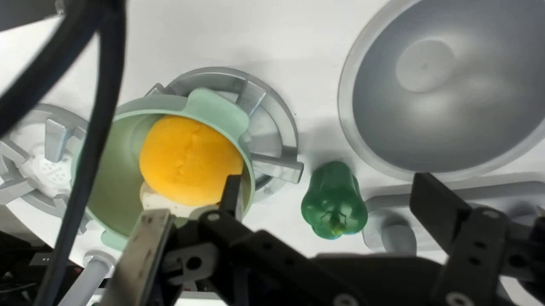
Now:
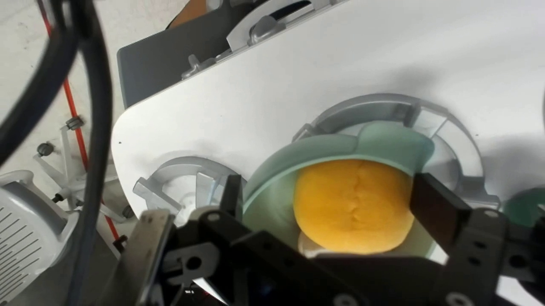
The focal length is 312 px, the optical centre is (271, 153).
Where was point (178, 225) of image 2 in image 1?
[26, 177]
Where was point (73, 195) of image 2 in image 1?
out of view
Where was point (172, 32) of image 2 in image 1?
out of view
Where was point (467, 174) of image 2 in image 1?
[285, 144]
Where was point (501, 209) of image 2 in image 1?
[308, 175]
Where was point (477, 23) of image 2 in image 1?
[295, 23]
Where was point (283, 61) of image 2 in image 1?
[142, 22]
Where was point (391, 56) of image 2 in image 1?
[233, 36]
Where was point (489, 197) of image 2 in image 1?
[296, 164]
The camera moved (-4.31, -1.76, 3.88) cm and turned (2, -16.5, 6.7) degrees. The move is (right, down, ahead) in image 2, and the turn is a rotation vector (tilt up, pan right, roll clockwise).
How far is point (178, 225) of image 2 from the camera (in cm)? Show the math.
In image 1: (26, 177)
Lens distortion: small
With the camera's turn undone = (26, 177) rotated by (-2, 16.5, -6.7) degrees = (151, 203)
Parallax in x = 151 - 178 = -27 px
Pixels from centre = 151 - 271 = -120 px
Depth = (focal length * move right - pixels from centre * move ahead) / parallax = (312 * (-4.31) - (-120) * 3.88) / (-27) = (-1344.72 - (-465.6)) / (-27) = -879.12 / (-27) = 32.6 cm
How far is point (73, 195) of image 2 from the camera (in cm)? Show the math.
In image 1: out of view, so can't triangulate
Depth by eye: about 159.0 cm
